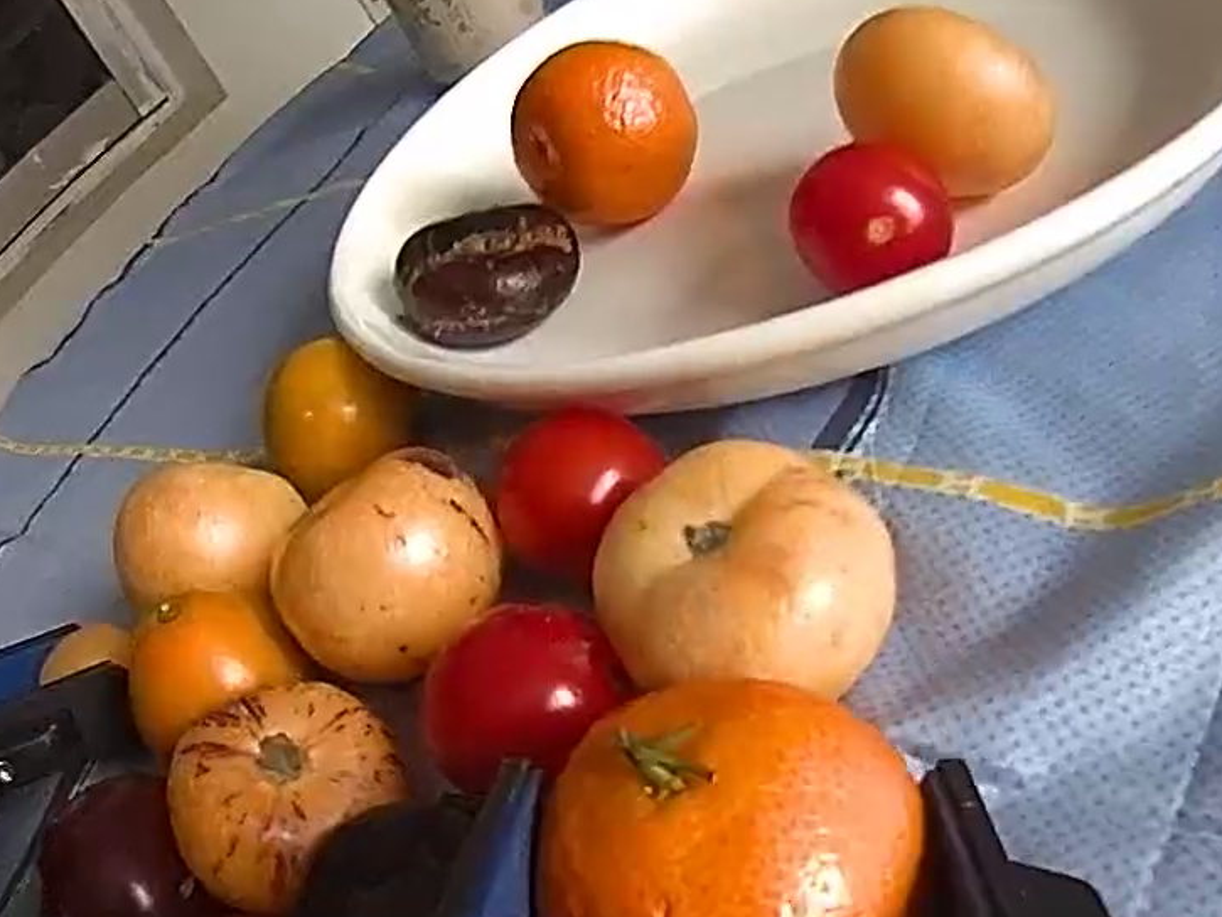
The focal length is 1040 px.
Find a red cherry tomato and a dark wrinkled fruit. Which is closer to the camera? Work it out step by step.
Red cherry tomato: pixel (872, 218), depth ≈ 17.8 cm
Dark wrinkled fruit: pixel (477, 278), depth ≈ 22.5 cm
Depths: 17.8 < 22.5
Closer: red cherry tomato
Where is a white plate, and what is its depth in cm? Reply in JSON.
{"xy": [1162, 5], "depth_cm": 23.0}
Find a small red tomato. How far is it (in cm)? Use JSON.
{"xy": [525, 675], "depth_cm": 14.5}
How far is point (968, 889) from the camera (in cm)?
9.3
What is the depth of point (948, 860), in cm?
9.9
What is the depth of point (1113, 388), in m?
0.172
